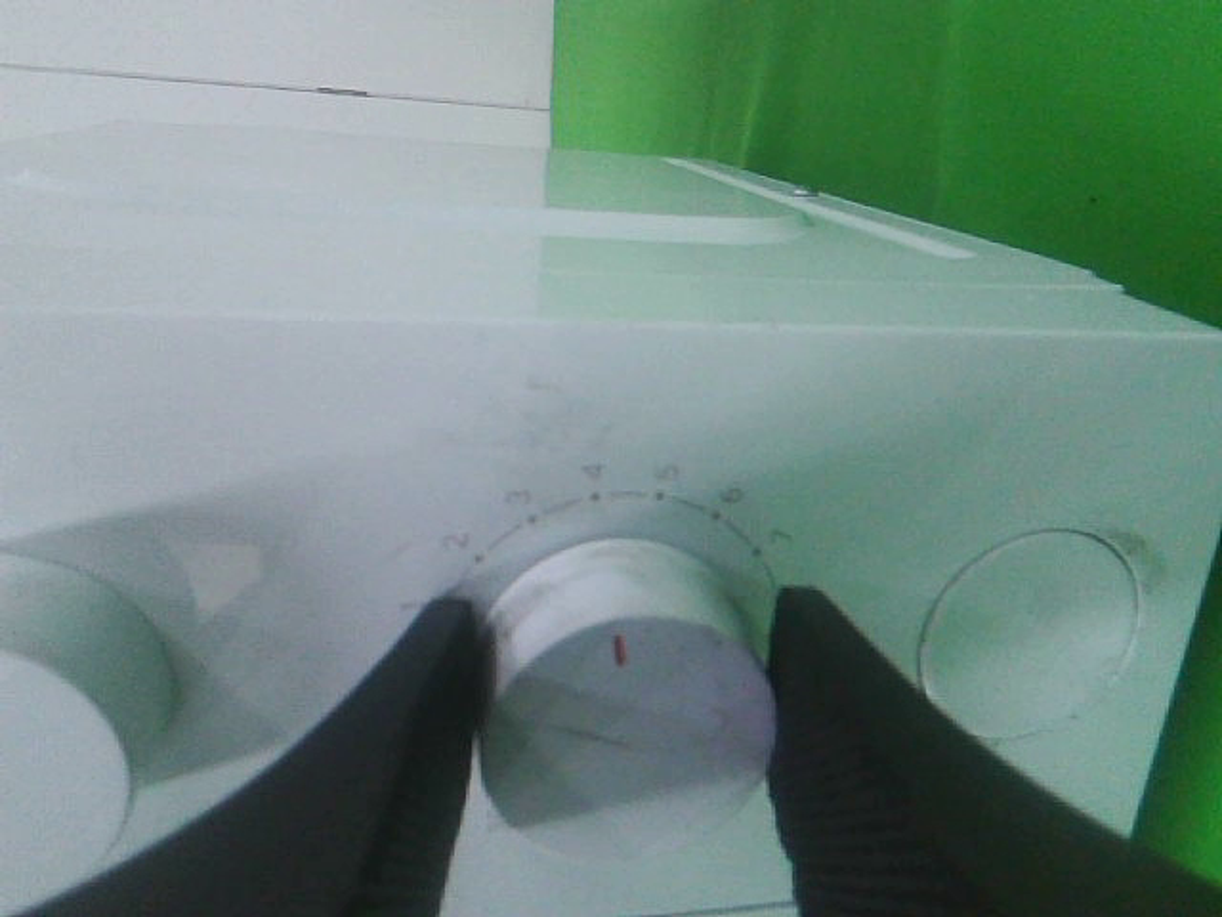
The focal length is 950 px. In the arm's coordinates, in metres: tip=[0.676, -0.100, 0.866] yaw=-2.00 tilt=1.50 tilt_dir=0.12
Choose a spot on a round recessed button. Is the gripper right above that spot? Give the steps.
Round recessed button: pixel (1032, 629)
Going straight down, the gripper lands at: (613, 672)
Error right in the picture ≈ -0.002 m
Error up in the picture ≈ 0.011 m
Picture right, in the arm's axes = (cos(yaw), sin(yaw)) = (cos(-2.00), sin(-2.00)) = (-0.416, -0.909)
Picture up, in the arm's axes = (-sin(yaw), cos(yaw)) = (0.909, -0.416)
Move = error right × picture right + error up × picture up = -0.002 × (-0.416, -0.909) + 0.011 × (0.909, -0.416) = (0.011, -0.003) m
Target = tip + move = (0.676, -0.100) + (0.011, -0.003) = (0.687, -0.103) m
Distance to move = √(0.011² + (-0.003)²) = 0.011 m
Lined up (within 0.02 m)? 0.011 < 0.02, so yes
